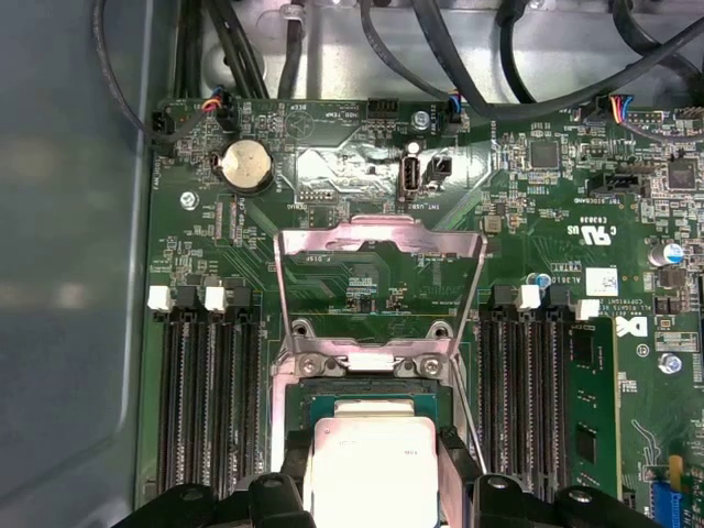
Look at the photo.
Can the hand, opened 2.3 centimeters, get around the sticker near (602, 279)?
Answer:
yes
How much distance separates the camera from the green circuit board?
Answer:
18.0 centimeters
